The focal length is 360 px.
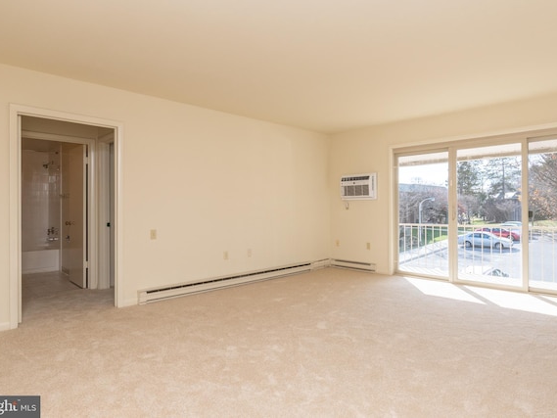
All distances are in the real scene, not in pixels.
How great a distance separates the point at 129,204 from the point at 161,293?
106 cm

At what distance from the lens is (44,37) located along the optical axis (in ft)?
8.86

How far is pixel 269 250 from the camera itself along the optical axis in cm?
536

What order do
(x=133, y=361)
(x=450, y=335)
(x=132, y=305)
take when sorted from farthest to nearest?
(x=132, y=305) → (x=450, y=335) → (x=133, y=361)

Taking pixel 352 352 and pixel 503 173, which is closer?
pixel 352 352

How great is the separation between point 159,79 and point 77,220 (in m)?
2.66

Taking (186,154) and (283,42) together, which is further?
(186,154)

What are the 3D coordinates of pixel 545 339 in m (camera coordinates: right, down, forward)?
(2.14, 1.04, 2.82)

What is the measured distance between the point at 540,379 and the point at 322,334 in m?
1.48

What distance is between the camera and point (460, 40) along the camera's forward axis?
2.67 meters

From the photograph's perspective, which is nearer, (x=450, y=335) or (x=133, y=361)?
(x=133, y=361)

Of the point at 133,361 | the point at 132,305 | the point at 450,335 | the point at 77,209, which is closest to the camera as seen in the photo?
the point at 133,361

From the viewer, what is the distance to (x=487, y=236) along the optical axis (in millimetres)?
4708

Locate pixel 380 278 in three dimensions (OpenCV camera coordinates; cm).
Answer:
(149, 102, 521)

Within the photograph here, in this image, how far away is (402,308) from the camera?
3687 millimetres

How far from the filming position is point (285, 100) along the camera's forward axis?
13.8 feet

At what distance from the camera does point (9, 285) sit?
10.5ft

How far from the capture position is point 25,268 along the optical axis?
19.9 feet

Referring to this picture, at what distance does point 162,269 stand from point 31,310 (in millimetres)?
1301

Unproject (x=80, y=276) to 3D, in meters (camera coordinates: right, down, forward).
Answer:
(-2.67, 0.91, 4.90)

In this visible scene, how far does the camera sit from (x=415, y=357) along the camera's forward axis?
2.50 meters

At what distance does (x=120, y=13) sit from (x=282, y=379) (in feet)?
8.38

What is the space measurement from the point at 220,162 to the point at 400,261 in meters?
3.14
